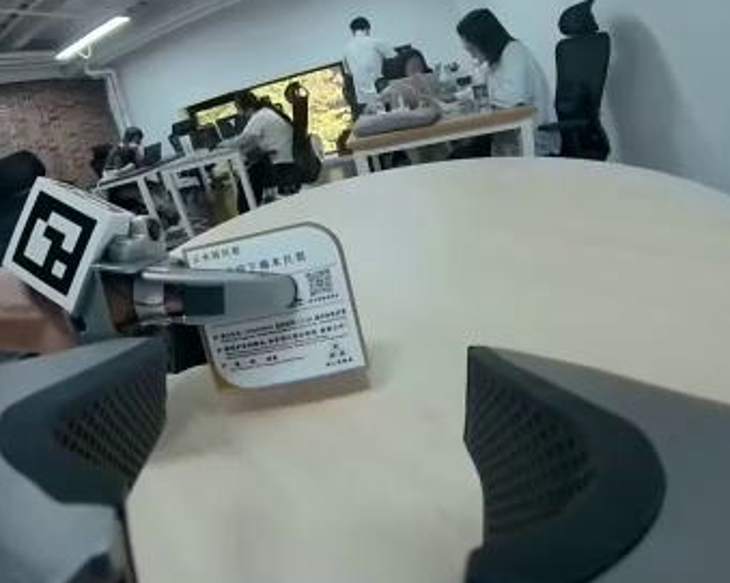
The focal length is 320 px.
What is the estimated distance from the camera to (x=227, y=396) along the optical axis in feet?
0.909

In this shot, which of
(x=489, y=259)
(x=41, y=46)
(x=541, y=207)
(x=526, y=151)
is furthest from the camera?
(x=41, y=46)

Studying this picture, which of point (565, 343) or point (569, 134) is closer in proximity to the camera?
point (565, 343)

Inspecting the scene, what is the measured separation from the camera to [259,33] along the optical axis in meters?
3.109

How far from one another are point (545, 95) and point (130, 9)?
497.0 cm

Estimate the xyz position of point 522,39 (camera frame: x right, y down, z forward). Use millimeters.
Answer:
(1404, -1942, 2074)

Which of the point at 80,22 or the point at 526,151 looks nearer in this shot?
the point at 526,151

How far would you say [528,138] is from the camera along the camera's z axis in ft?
3.868

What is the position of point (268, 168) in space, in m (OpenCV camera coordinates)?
(-0.751, -0.938, 2.330)

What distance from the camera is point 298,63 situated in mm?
3397

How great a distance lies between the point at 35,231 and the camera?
134 mm

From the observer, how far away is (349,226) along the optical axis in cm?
53.7

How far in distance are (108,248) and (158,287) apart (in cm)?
4.5

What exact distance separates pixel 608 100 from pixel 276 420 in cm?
217.9

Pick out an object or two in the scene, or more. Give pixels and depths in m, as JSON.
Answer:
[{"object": "card stand", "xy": [298, 315], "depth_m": 0.245}]

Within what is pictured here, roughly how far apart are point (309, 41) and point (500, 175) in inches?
156.69

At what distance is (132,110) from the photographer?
3760 millimetres

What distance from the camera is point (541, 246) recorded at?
1.242 feet
